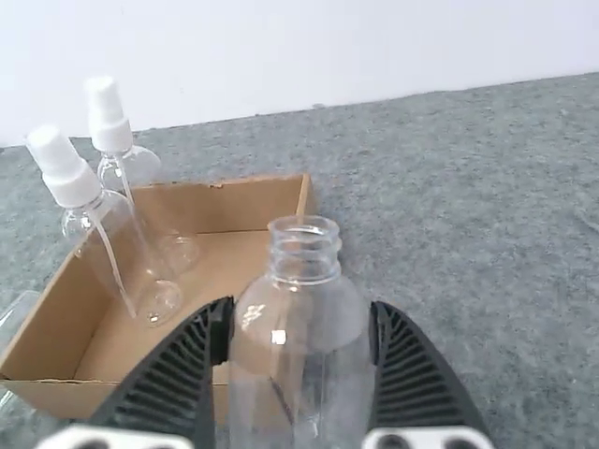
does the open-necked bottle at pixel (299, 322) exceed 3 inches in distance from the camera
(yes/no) yes
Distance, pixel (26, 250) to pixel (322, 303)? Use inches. 14 inches
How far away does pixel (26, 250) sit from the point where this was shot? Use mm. 370 millimetres
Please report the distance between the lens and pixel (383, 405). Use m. 0.09 metres
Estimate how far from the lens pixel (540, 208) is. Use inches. 12 inches
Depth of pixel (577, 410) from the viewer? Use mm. 212 millimetres
